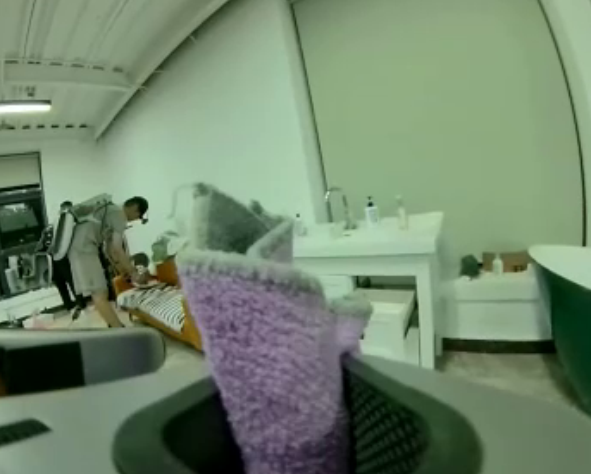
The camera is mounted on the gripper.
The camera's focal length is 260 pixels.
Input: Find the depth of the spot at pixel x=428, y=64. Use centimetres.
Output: 121 centimetres
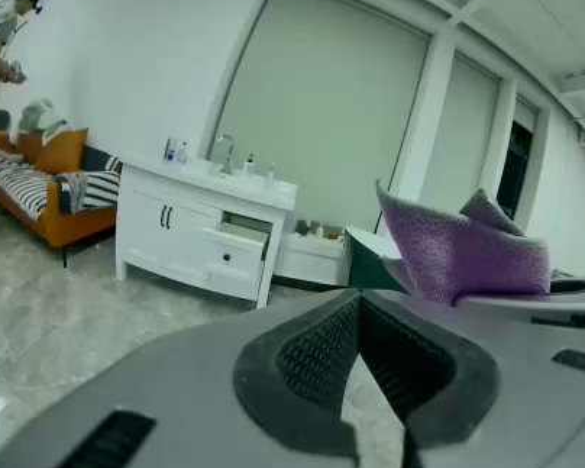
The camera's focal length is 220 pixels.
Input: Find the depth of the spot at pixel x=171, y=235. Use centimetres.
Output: 122 centimetres
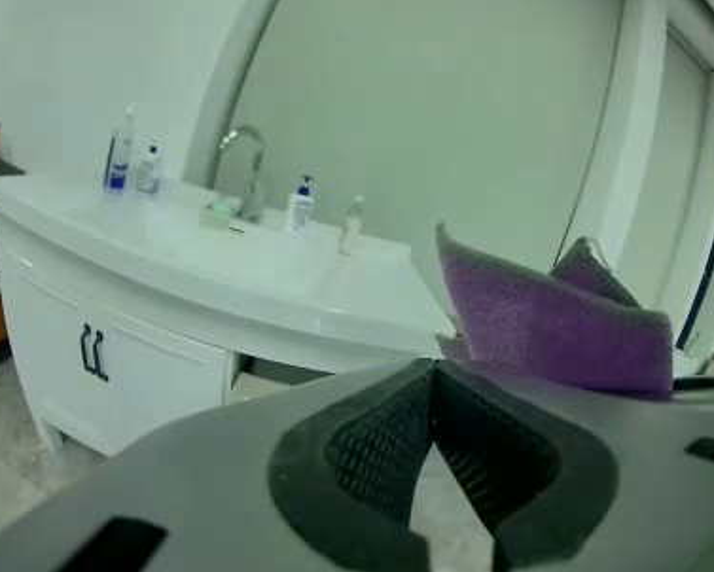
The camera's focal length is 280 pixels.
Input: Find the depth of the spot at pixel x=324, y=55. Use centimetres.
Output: 84 centimetres
